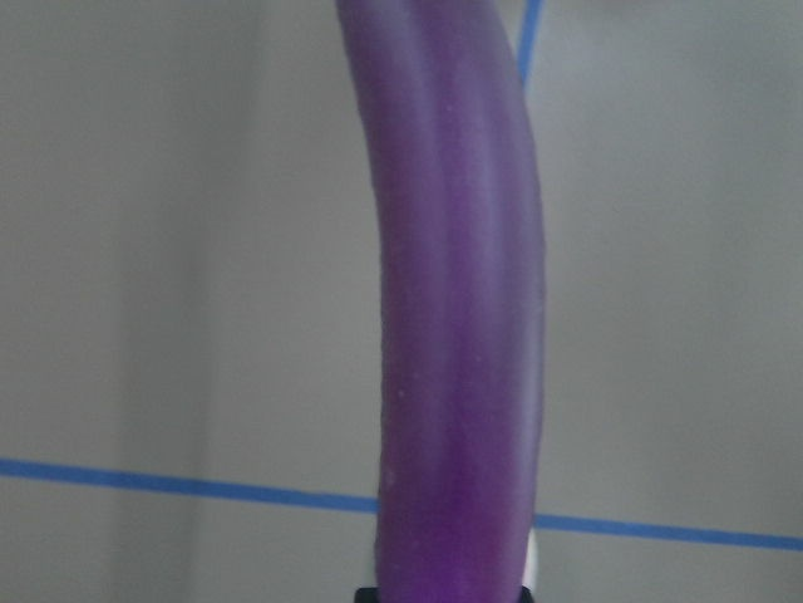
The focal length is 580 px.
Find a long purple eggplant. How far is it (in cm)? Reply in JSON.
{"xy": [433, 68], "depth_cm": 8.6}
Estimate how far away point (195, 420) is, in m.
0.337
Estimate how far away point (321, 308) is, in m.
0.345
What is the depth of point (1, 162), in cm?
30.7
